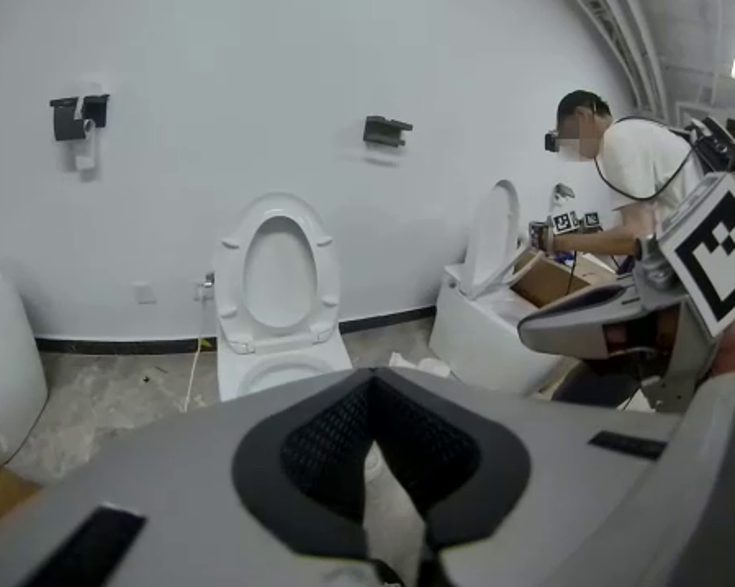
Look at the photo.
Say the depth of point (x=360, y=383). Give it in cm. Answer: Depth: 9.9 cm.
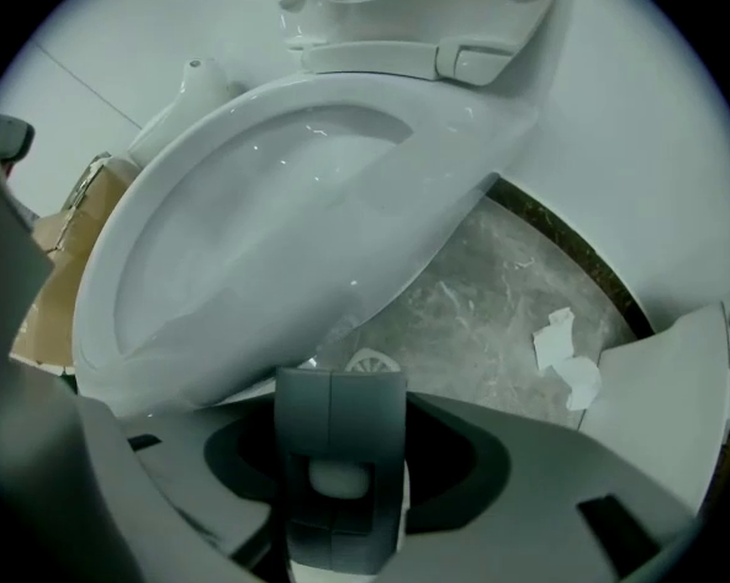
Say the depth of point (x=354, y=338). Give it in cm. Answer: Depth: 42.1 cm.
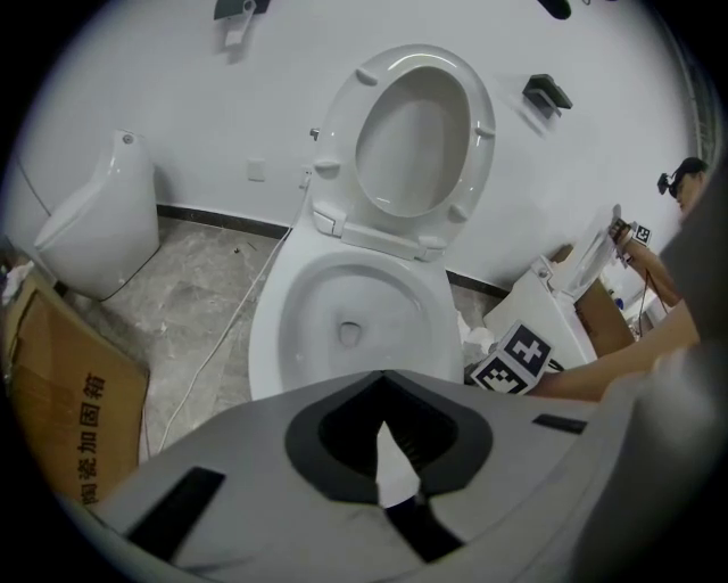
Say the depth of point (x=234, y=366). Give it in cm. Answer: Depth: 43.1 cm.
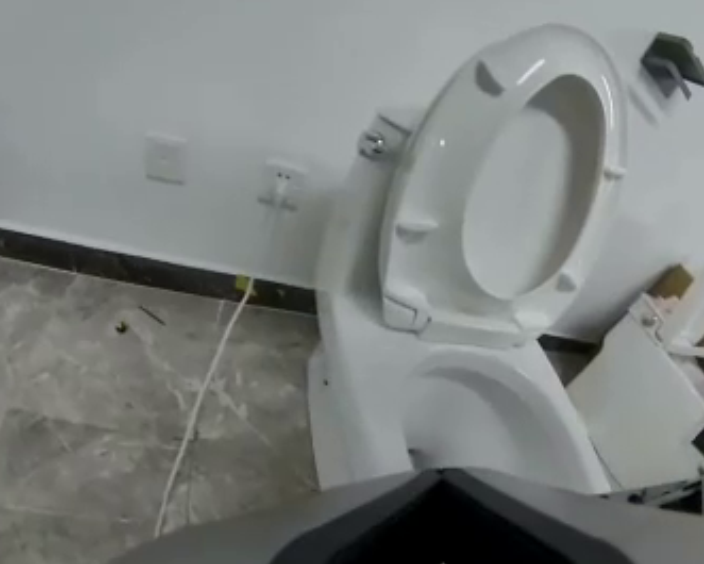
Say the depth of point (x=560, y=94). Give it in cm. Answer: Depth: 33.3 cm.
